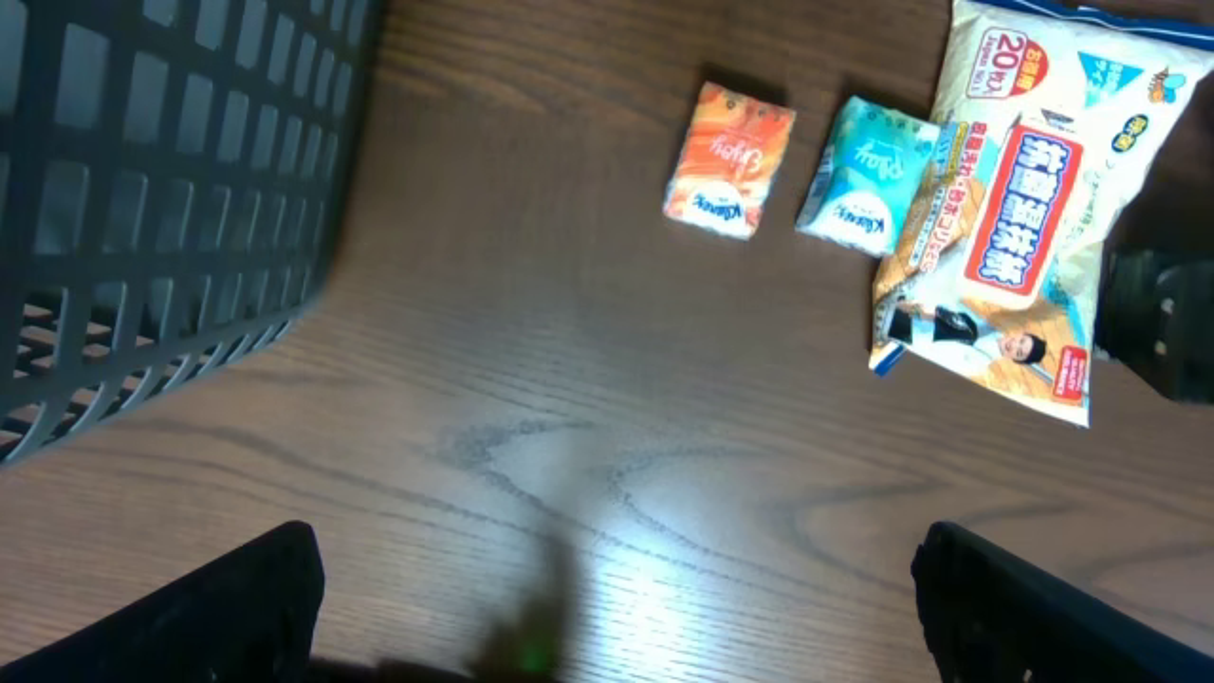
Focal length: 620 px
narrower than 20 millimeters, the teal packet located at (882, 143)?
nope
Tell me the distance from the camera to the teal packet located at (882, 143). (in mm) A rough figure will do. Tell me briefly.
Depth: 325 millimeters.
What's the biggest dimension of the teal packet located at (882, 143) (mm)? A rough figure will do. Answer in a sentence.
That's around 74 millimeters.
